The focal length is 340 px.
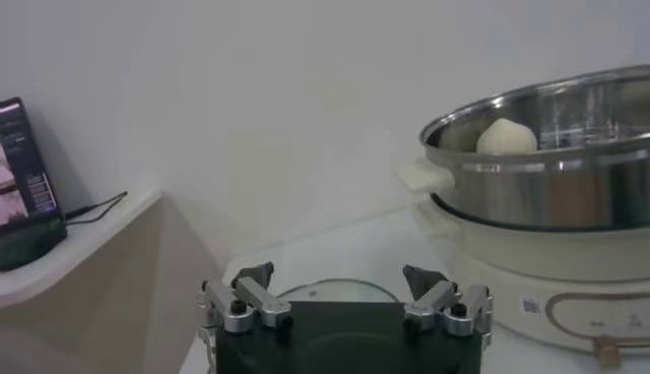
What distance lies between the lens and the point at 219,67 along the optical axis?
639 mm

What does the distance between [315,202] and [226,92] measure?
11.33 inches

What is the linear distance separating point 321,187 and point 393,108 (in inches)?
8.68

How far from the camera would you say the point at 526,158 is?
0.270 m

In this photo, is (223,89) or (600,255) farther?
(223,89)

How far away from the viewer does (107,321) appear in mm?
832

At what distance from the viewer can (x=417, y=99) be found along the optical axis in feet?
2.151

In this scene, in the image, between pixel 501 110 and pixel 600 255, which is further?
pixel 501 110

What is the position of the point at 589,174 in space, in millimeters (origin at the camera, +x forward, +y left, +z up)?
(252, -201, 11)

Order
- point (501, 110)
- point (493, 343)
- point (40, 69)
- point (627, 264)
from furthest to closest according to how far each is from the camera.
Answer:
point (40, 69), point (501, 110), point (493, 343), point (627, 264)

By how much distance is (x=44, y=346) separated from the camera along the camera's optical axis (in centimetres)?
85.1

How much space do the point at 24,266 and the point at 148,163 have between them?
289 millimetres

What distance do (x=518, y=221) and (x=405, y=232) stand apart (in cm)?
34.7

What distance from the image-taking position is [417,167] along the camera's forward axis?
38.2 centimetres

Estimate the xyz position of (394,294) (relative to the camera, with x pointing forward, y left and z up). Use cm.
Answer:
(49.7, -10.2, -15.7)

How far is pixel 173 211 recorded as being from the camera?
2.423ft

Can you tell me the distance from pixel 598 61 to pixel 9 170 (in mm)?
1153

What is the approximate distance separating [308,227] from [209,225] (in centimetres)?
22.2

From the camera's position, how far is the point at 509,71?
0.632 m

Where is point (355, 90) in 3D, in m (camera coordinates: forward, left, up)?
(0.652, -0.058, 0.190)

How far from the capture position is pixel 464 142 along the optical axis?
0.463 meters

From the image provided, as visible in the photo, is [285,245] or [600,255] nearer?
[600,255]

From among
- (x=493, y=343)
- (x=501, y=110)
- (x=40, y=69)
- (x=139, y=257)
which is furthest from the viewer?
(x=139, y=257)
